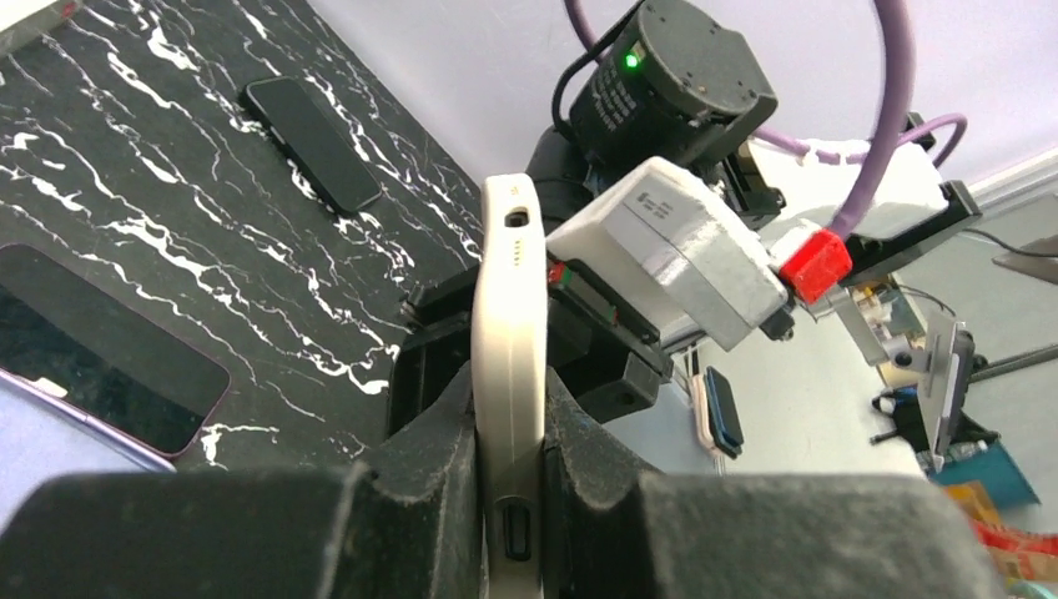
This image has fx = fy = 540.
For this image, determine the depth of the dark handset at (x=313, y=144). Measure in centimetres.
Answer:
53
